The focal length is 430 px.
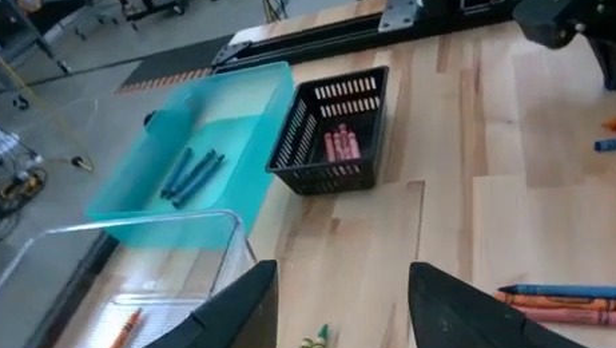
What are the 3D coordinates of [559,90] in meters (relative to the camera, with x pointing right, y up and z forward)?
(0.256, 0.085, 0.447)

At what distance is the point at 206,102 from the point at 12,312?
14.51 inches

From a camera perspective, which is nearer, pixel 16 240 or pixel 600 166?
pixel 600 166

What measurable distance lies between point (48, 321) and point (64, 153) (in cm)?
280.7

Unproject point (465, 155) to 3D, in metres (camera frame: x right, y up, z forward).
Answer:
(0.154, 0.017, 0.425)

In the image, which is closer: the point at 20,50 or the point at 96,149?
the point at 96,149

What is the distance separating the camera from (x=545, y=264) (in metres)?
0.32

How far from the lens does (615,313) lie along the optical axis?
27.0cm

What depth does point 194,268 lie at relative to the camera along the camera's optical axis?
0.44m

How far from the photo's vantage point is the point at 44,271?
0.44 meters

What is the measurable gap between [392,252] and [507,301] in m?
0.10

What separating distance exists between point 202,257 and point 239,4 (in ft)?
12.03

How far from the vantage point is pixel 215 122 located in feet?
2.12

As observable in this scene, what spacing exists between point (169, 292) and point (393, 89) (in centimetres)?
35.7

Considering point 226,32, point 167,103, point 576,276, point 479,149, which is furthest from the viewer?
point 226,32

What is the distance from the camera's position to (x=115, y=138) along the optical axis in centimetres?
275.5

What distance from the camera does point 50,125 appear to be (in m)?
3.32

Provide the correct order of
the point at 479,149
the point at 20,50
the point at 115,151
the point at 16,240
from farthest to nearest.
the point at 20,50, the point at 115,151, the point at 16,240, the point at 479,149

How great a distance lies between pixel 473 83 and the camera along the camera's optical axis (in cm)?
50.4

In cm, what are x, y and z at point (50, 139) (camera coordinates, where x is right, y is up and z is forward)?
(-185.7, 24.4, 310.9)

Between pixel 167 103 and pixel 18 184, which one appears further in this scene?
pixel 18 184

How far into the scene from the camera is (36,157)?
9.621 feet

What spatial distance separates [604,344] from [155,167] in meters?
0.51
